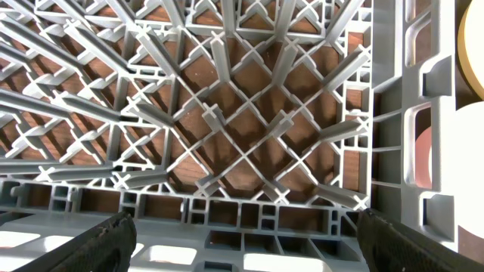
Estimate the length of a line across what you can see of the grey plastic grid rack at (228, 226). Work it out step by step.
True span ≈ 36.3 cm
Edges: (18, 135), (445, 135)
Span in the image = 445 − 18 = 427 px
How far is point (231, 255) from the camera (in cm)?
18.3
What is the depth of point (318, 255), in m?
0.202
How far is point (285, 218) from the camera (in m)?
0.249
